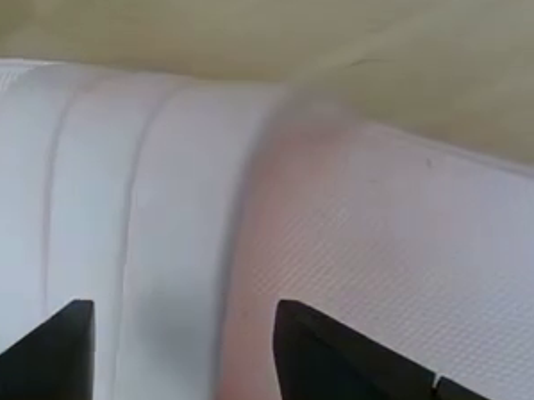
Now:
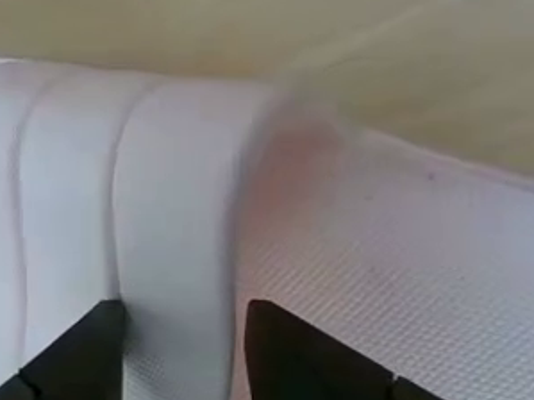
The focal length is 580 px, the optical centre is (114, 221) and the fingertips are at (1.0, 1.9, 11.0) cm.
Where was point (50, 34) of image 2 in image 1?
[88, 37]
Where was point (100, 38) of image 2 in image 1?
[134, 40]
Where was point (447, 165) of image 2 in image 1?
[446, 153]
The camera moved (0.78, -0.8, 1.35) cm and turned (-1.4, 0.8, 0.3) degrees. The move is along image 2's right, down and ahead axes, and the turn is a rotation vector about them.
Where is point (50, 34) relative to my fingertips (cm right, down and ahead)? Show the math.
Match in image 1: (88, 37)
Lens distortion: small
Corrected for the turn = (88, 37) rotated by (1.4, -0.8, -0.3) degrees = (79, 21)
Parallax in x = 79 - 50 = 29 px
Pixels from centre = 79 - 114 = -35 px
Depth = (focal length × move right - pixels from centre × move ahead) / parallax = (580 × 0.78 - (-35) × 1.35) / 29 = (452.4 - (-47.25)) / 29 = 499.65 / 29 = 17.2 cm
Right of the camera = (x - centre x) × depth / focal length = (50 - 114) × 17.2 / 580 = -1.9 cm
Down from the camera = (y - centre y) × depth / focal length = (34 - 221) × 17.2 / 580 = -5.5 cm
Offset = (right, down, depth) - fingertips = (-1.9, -5.5, 17.2) - (1.0, 1.9, 11.0) = (-2.9, -7.4, 6.2) cm
Would closing now pinch that exact spot? no
